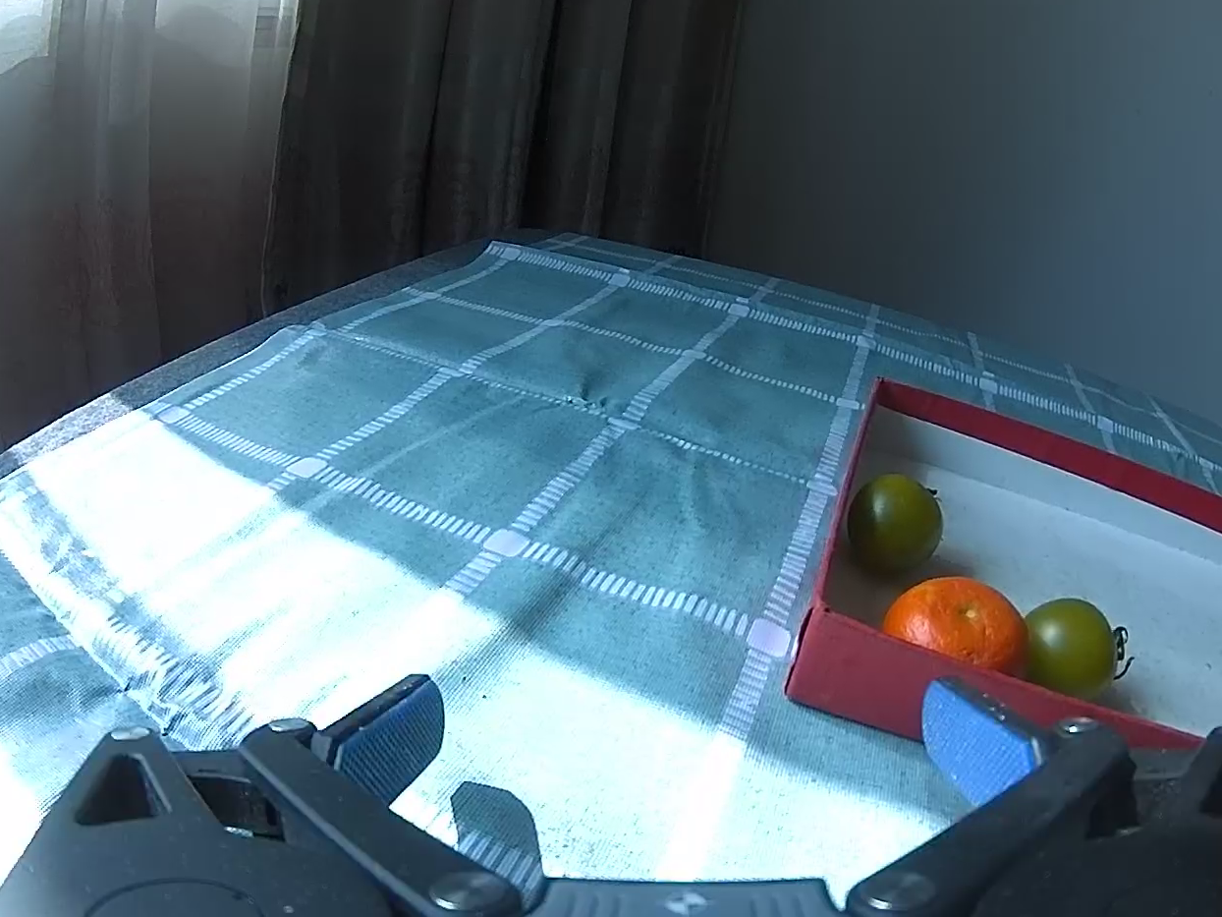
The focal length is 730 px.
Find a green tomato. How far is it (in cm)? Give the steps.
Location: (893, 524)
Edges: (866, 571), (918, 480)
Span in the image = sqrt((918 - 866)^2 + (571 - 480)^2) = 105 px
Physical span ≈ 3.6 cm
Distance from the camera = focal length * physical span / span in the image = 730 * 3.6 / 105 = 25.0 cm
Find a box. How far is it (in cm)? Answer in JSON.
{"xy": [861, 686], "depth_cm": 18.5}
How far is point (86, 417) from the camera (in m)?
0.25
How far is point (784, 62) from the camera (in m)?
1.10
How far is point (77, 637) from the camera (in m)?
0.15
